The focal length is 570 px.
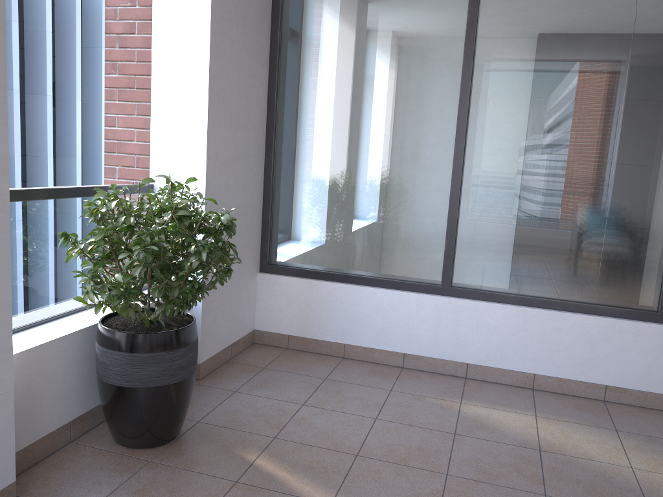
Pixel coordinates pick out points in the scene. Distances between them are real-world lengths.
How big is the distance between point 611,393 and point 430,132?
1879 mm

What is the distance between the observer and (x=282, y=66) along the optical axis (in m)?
3.75

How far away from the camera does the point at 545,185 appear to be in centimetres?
339

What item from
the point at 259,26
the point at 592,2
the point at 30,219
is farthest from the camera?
the point at 259,26

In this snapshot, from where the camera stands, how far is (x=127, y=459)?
2.42 metres

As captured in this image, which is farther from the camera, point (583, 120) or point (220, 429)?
point (583, 120)

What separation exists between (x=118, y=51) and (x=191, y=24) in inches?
18.5

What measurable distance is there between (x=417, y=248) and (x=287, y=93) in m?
1.32

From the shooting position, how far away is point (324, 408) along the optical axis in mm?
3046

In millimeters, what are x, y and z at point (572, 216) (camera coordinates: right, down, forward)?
(1413, -188, 3364)

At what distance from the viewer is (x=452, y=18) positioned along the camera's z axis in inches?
134

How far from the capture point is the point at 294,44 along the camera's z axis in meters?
3.71

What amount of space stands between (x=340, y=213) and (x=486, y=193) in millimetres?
935

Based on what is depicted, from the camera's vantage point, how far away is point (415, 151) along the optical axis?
11.7ft

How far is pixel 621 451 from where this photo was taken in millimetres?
2783

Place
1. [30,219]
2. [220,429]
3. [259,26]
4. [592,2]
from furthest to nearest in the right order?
1. [259,26]
2. [592,2]
3. [220,429]
4. [30,219]

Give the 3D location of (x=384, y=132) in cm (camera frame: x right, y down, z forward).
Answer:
(33, -73, 362)

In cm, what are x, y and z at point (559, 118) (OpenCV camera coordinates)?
(132, -75, 332)

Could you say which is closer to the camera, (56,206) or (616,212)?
(56,206)

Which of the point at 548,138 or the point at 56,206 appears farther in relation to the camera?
the point at 548,138

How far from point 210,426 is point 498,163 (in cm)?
220

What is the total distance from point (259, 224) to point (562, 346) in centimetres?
206

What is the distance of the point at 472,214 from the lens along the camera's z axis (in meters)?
3.53
